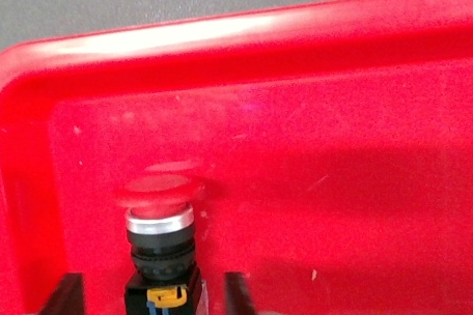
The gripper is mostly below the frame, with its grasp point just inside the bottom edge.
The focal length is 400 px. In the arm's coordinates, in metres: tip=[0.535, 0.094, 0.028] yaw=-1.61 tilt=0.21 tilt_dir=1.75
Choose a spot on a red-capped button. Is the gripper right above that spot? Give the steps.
Red-capped button: at (161, 247)
Spot straight below the gripper: (154, 308)
Gap right in the picture: about 0.001 m
Gap up in the picture: about 0.025 m
Picture right, in the arm's axes = (cos(yaw), sin(yaw)) = (cos(-1.61), sin(-1.61)) = (-0.039, -0.999)
Picture up, in the arm's axes = (-sin(yaw), cos(yaw)) = (0.999, -0.039)
Move = gap right * picture right + gap up * picture up = 0.001 * (-0.039, -0.999) + 0.025 * (0.999, -0.039) = (0.025, -0.002) m
Goal = tip + move = (0.535, 0.094) + (0.025, -0.002) = (0.560, 0.092) m
Distance to move = sqrt(0.025^2 + (-0.002)^2) = 0.025 m
Lined up (within 0.02 m)? 0.025 >= 0.02, so no
